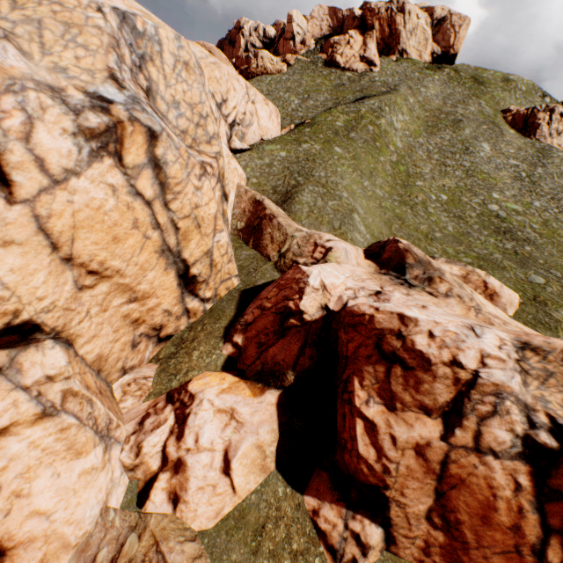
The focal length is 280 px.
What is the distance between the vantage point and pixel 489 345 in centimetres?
1158

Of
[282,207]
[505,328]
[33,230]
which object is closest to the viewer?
[33,230]

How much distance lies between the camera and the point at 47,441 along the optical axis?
9.43 metres

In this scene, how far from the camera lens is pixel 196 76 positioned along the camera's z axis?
567 inches

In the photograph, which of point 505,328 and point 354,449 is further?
point 505,328

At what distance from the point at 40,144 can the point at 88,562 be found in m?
13.5

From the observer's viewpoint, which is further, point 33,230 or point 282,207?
point 282,207

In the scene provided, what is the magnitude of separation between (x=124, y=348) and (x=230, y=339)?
213 inches

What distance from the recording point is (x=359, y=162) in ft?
112

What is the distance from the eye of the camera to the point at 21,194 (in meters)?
8.13

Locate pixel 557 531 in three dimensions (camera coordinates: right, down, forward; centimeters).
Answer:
(873, 792, 891)

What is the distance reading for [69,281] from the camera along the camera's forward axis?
9.81 m

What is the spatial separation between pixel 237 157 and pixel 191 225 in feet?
64.6

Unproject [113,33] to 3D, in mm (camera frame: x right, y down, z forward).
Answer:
(-6269, -9264, 10531)

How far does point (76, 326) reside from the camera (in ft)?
34.6

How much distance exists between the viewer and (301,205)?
26.2 m

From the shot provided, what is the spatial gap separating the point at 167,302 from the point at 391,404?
11756 millimetres

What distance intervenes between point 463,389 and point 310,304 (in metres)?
7.64

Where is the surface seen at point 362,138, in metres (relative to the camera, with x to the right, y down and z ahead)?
(11.04, -19.39, 38.19)

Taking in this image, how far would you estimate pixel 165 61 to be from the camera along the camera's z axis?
1296 cm

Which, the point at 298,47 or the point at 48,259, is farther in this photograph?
the point at 298,47

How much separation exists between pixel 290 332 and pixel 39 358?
1010 centimetres

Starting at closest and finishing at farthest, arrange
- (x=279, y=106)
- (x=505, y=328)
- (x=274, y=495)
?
(x=274, y=495), (x=505, y=328), (x=279, y=106)
